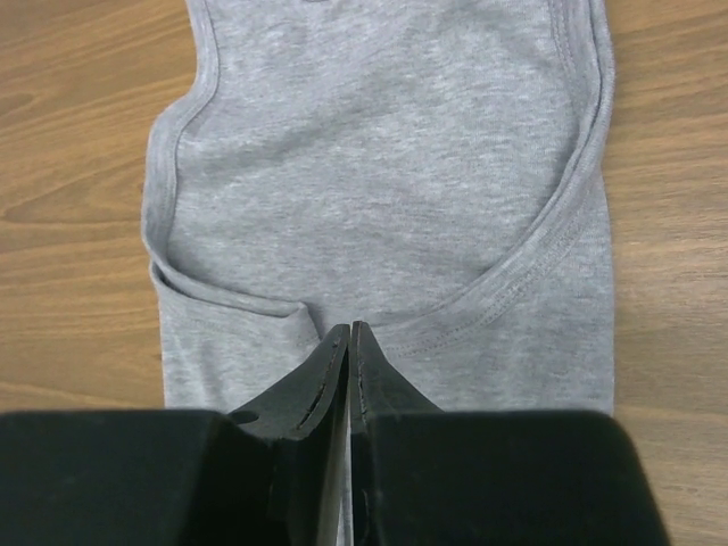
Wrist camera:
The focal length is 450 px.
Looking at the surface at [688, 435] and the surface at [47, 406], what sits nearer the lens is the surface at [688, 435].
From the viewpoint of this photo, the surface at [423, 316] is 18.9 centimetres away.
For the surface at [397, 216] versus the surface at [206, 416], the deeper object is the surface at [397, 216].
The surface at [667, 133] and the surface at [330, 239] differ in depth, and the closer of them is the surface at [667, 133].
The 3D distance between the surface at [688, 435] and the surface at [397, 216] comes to 13.5 centimetres.
